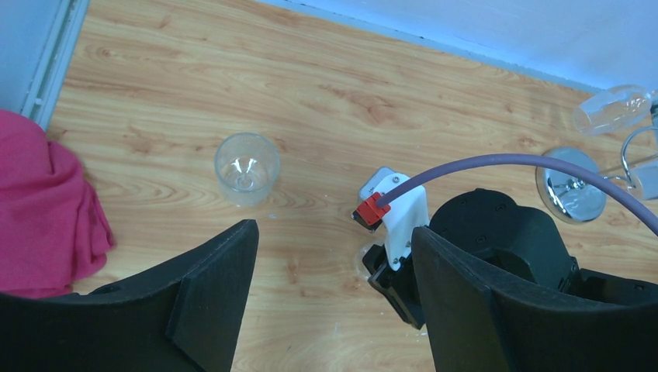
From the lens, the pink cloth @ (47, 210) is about 14 inches away.
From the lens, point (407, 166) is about 21 inches away.
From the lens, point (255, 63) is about 20 inches away.
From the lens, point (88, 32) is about 18 inches away.
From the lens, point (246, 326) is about 16 inches away.
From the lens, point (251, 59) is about 20 inches away.
